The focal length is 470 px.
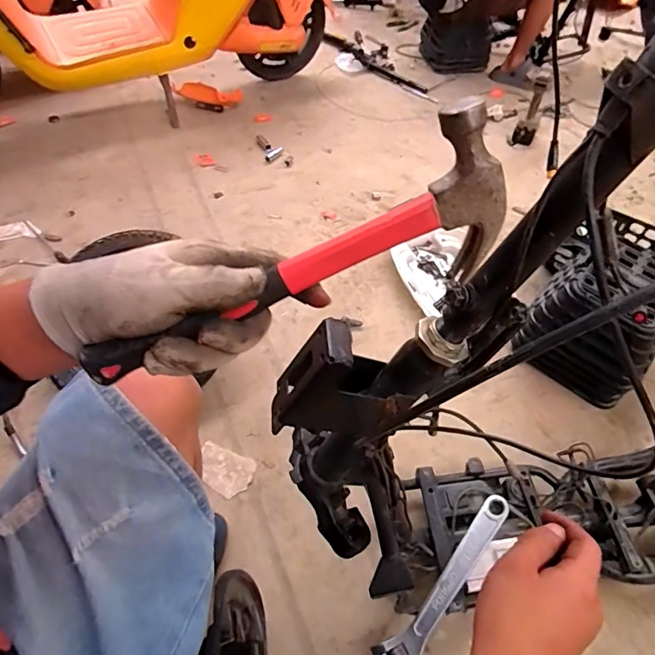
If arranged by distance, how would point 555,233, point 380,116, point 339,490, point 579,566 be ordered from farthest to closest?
1. point 380,116
2. point 339,490
3. point 579,566
4. point 555,233

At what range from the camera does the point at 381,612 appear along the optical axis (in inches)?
30.26

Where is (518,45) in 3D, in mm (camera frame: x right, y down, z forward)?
(960, -1407, 2375)

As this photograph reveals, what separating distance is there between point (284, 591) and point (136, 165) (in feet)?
4.951

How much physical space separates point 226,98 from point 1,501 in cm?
189.5

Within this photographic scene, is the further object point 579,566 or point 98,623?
point 98,623

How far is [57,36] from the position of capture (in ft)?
5.482

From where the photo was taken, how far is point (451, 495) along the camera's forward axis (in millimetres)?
846

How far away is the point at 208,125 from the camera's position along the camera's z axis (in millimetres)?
1905

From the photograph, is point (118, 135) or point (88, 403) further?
point (118, 135)

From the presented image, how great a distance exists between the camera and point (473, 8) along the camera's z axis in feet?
7.467

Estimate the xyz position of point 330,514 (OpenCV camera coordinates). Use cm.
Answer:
(0.4, 21.5, 53.7)

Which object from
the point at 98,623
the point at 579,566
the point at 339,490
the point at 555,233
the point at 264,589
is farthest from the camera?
the point at 264,589

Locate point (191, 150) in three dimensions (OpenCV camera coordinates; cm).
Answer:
(-50.2, -65.6, 180.8)

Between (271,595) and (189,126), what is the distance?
66.99 inches

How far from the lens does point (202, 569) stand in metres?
0.502

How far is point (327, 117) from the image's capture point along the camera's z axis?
2097 mm

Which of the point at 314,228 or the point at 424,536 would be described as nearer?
the point at 424,536

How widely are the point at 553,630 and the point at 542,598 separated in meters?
0.019

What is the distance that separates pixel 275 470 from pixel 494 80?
93.96 inches

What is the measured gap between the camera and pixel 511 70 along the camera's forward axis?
2.417 metres

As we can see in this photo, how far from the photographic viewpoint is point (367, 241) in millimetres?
289

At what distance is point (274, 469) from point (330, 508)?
433mm
